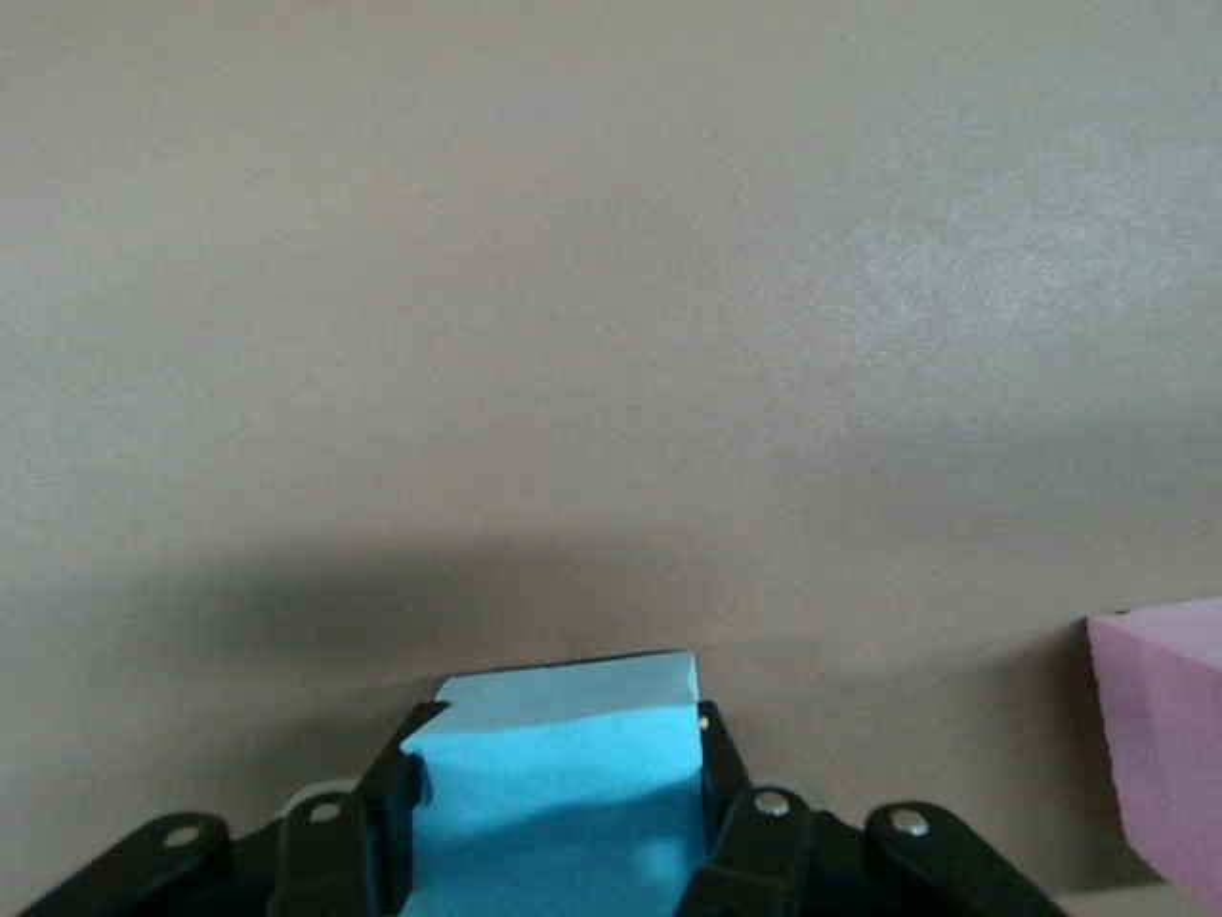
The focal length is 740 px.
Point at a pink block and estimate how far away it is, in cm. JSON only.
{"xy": [1156, 654], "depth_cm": 16.2}
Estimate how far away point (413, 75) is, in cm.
19.6
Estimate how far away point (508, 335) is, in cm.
19.6
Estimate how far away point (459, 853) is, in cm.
13.2
